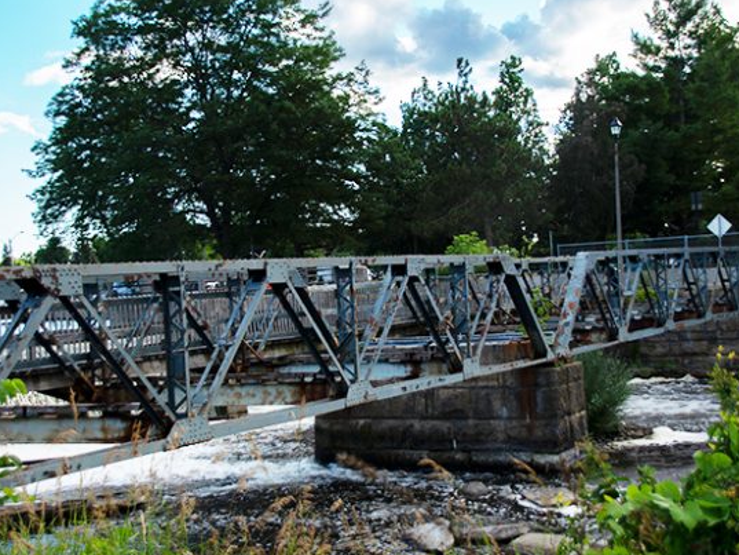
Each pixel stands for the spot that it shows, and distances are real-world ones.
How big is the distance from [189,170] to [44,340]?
119 feet

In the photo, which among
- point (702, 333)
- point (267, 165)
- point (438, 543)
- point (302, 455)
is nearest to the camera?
point (438, 543)

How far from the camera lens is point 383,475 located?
56.2 ft

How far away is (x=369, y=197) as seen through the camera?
1898 inches

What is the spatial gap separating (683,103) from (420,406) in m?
45.7

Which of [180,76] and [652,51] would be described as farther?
[652,51]

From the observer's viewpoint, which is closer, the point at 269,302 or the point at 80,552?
the point at 80,552

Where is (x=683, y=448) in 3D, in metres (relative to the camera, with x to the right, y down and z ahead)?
(6.14, 3.34, 18.43)

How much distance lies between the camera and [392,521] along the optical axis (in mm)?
13454

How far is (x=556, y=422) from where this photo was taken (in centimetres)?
1729

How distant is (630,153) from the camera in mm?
55349

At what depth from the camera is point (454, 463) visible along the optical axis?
17678 millimetres

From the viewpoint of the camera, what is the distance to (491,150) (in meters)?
55.3

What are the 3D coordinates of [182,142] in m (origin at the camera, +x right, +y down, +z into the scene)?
(-8.95, -6.45, 44.70)

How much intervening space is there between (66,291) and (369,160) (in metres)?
41.8

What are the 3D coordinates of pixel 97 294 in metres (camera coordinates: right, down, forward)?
(-4.32, 0.26, 14.75)

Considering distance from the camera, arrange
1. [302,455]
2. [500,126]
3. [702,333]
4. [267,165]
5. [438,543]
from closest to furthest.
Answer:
[438,543], [302,455], [702,333], [267,165], [500,126]

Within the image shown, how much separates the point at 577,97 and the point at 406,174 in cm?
1710

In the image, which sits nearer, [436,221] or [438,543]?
[438,543]

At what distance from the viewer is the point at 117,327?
19.8 metres

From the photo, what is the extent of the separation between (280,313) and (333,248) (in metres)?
28.6

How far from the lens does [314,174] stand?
1885 inches

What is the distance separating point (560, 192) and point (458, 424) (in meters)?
42.2
